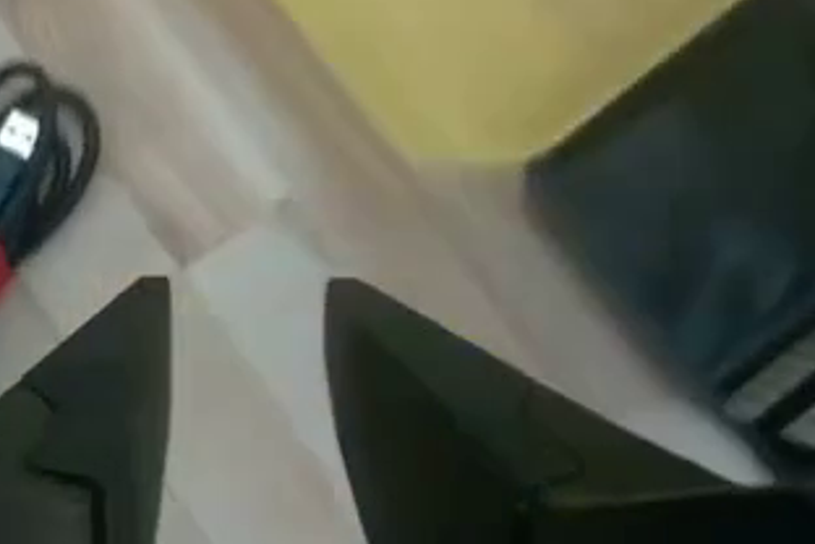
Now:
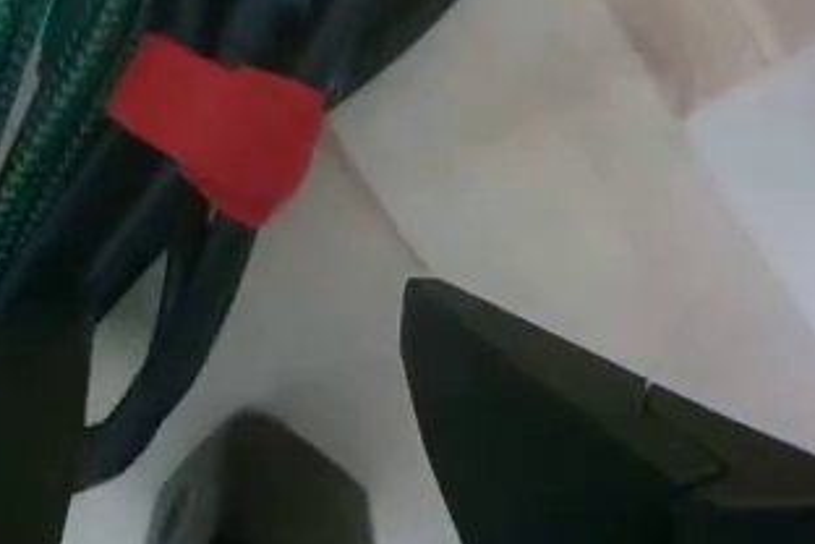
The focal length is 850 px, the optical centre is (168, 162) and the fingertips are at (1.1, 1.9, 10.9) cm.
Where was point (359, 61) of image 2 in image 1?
[24, 236]
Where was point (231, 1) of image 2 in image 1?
out of view
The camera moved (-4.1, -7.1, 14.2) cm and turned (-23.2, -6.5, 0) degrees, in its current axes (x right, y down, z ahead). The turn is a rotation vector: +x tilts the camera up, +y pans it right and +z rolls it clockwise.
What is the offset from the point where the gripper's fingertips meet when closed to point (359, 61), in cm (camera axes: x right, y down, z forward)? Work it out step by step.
Same point in image 1: (24, 236)
Lens distortion: small
With the camera's turn undone = (24, 236) rotated by (23.2, 6.5, 0) degrees = (119, -117)
Parallax in x = 119 − 359 = -240 px
Pixels from centre = 119 − 168 = -49 px
Depth = (focal length × move right − pixels from centre × move ahead) ÷ parallax = (850 × (-4.1) − (-49) × 14.2) ÷ (-240) = (-3485 − (-695.8)) ÷ (-240) = -2789.2 ÷ (-240) = 11.6 cm
Right of the camera = (x − centre x) × depth ÷ focal length = (359 − 168) × 11.6 ÷ 850 = 2.6 cm
Down from the camera = (y − centre y) × depth ÷ focal length = (61 − 162) × 11.6 ÷ 850 = -1.4 cm
Offset = (right, down, depth) − fingertips = (2.6, -1.4, 11.6) − (1.1, 1.9, 10.9) = (1.5, -3.3, 0.7) cm
Is that point where the fingertips would close? no
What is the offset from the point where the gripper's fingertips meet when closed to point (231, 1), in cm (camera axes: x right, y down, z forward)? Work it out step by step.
Same point in image 1: out of view, so can't triangulate
Estimated depth ≈ 11.2 cm
Right of the camera = (x − centre x) × depth ÷ focal length = (231 − 168) × 11.2 ÷ 850 = 0.8 cm
Down from the camera = (y − centre y) × depth ÷ focal length = (1 − 162) × 11.2 ÷ 850 = -2.1 cm
Offset = (right, down, depth) − fingertips = (0.8, -2.1, 11.2) − (1.1, 1.9, 10.9) = (-0.3, -4.0, 0.3) cm
Is that point where the fingertips would close? no
